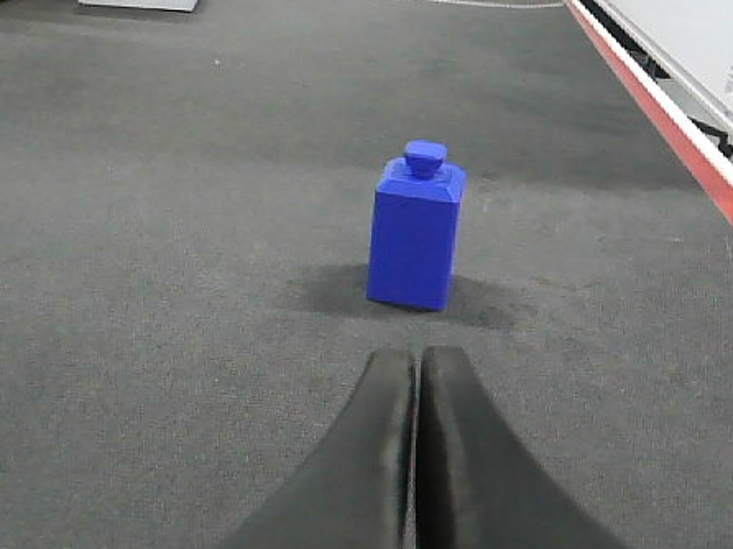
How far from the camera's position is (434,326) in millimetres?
452

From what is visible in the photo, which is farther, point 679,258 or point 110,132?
point 110,132

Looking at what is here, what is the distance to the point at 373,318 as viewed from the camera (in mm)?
457

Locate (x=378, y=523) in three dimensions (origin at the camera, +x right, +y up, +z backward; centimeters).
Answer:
(0.1, -2.3, -7.9)

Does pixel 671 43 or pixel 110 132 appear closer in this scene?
pixel 110 132

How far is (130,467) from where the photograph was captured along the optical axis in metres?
0.35

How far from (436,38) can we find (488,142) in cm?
38.2

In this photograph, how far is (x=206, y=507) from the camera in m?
0.33

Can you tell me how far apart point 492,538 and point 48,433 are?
32.6 centimetres

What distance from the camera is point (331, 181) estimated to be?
2.020 ft

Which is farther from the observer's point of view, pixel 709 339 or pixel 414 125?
pixel 414 125

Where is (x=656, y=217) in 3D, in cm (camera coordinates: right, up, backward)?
(21.7, 4.2, -59.6)

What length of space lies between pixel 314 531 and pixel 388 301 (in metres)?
0.39

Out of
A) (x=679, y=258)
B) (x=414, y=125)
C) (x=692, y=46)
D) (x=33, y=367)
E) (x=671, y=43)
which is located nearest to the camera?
(x=33, y=367)

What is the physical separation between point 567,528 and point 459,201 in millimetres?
360

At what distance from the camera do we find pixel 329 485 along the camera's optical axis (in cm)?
8.7

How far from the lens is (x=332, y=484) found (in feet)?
0.29

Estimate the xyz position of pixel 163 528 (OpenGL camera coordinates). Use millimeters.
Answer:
(-76, -95, -324)

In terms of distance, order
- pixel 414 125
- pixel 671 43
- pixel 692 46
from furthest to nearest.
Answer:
pixel 671 43
pixel 692 46
pixel 414 125

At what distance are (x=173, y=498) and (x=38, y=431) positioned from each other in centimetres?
7.3

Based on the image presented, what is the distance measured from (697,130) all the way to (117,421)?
0.64 m

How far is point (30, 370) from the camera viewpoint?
1.312 feet

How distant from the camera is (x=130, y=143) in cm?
65.0
